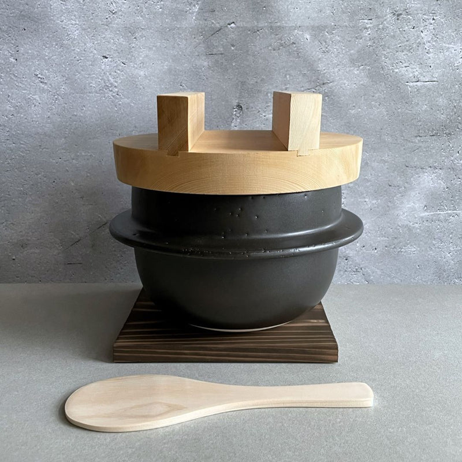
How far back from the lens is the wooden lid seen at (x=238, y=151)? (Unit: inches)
About 24.7 inches
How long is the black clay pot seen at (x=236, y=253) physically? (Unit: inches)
About 7.7 inches
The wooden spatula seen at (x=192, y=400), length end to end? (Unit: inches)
About 9.2 inches
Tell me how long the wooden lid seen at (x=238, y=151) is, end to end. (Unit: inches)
About 7.5 inches
